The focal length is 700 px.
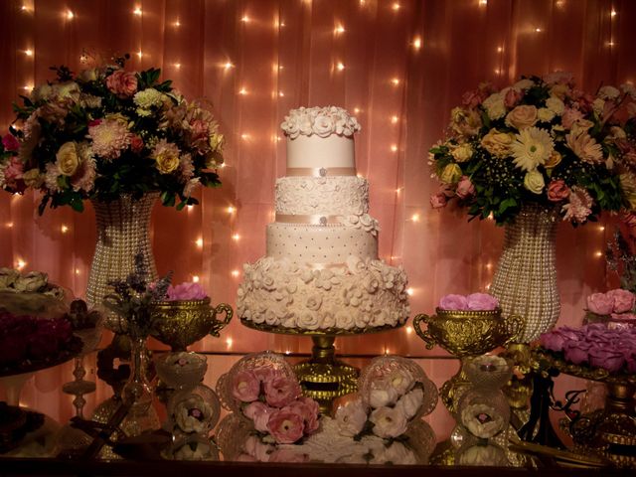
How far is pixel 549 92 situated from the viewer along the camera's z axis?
2043 millimetres

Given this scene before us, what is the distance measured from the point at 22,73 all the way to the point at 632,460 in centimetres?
226

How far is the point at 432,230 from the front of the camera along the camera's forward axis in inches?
102

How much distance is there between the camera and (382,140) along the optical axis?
8.41 ft

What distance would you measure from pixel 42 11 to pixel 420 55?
1352mm

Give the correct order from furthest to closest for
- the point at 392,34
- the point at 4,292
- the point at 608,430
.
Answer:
the point at 392,34, the point at 4,292, the point at 608,430

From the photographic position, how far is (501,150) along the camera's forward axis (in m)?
1.96

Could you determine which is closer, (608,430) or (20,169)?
(608,430)

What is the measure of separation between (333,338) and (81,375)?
74cm

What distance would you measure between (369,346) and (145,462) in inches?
56.7

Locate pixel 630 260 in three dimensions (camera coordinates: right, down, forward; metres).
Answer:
(0.92, 0.07, 2.05)

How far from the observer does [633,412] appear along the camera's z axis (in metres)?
1.61

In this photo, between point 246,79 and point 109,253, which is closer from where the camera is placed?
point 109,253

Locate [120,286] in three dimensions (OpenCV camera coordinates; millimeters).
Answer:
(-455, 111, 1616)

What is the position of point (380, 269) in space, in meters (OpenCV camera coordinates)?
(0.18, 0.09, 1.99)

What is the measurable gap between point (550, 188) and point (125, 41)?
1.55 m

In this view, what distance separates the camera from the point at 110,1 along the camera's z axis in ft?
8.23

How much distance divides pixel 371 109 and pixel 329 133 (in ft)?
1.94

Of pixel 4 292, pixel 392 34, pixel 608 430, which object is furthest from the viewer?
pixel 392 34

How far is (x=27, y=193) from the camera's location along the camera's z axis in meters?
2.52

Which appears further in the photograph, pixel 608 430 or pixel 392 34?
pixel 392 34

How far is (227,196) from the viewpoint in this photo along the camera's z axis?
255cm

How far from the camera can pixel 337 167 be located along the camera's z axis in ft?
6.66
